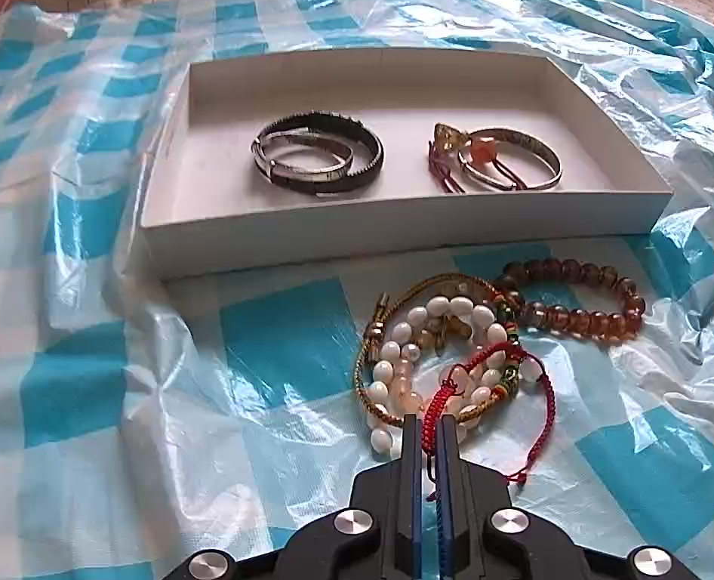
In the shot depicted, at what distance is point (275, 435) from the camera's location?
15.9 cm

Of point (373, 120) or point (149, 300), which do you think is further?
point (373, 120)

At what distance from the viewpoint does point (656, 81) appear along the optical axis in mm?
385

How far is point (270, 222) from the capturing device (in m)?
0.20

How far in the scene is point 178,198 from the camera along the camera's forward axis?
0.25m

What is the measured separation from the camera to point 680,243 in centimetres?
23.6

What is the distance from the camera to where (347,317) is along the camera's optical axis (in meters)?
0.20

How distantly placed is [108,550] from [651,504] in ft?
0.60

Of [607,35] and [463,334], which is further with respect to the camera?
[607,35]

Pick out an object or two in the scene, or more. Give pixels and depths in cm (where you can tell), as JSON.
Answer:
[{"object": "thin red cord bracelet", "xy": [550, 405]}, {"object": "white tray", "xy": [393, 232], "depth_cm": 21.7}]

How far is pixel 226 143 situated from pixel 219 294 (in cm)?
12.8

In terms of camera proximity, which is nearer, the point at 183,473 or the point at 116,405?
the point at 183,473

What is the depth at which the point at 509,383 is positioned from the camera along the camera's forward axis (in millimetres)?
170

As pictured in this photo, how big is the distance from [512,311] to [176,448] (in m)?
0.15

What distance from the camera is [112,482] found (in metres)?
0.14

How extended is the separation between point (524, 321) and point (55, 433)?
0.21 meters

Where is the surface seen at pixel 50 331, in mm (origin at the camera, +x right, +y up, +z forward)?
(-147, -17, 187)

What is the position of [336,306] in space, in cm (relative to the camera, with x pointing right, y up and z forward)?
(-0.9, -0.7, 20.4)
